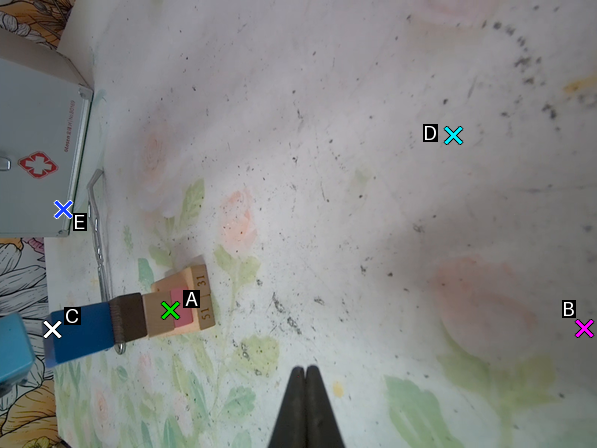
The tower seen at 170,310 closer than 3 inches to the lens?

No.

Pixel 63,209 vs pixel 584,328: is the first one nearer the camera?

No.

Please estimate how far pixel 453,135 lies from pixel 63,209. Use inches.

22.4

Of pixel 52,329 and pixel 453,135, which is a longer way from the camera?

pixel 52,329

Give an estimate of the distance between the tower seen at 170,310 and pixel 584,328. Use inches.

9.1

